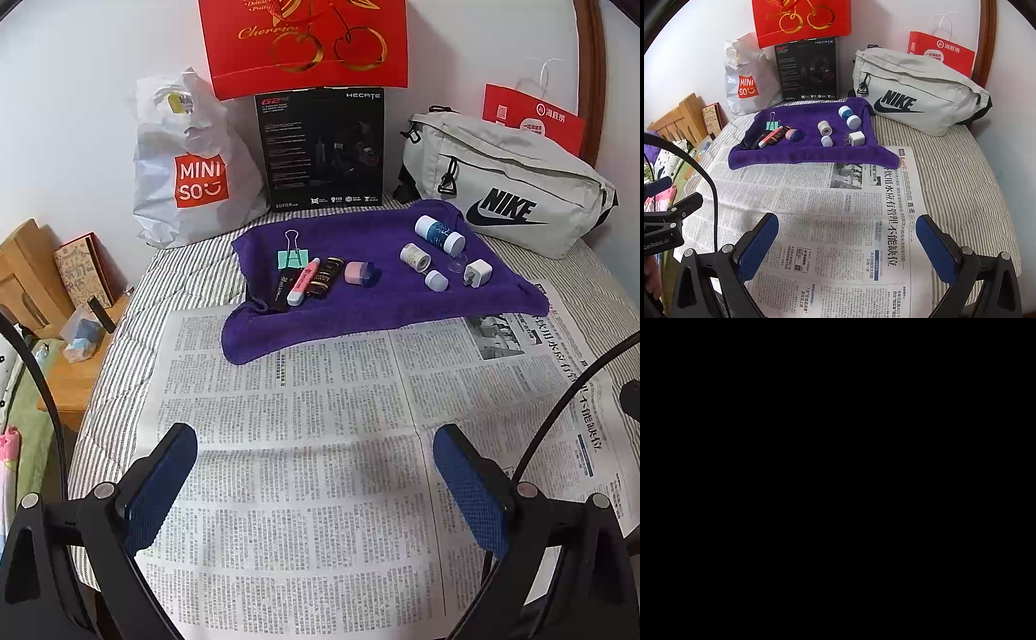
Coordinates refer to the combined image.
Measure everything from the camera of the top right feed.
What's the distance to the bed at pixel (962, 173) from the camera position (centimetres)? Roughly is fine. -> 30
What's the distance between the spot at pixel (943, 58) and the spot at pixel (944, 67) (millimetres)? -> 113
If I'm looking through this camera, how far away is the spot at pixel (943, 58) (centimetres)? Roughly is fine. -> 37
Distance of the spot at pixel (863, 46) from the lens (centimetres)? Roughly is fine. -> 47
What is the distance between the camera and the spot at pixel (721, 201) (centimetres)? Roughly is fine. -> 28
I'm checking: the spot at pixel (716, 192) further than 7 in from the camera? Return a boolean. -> True
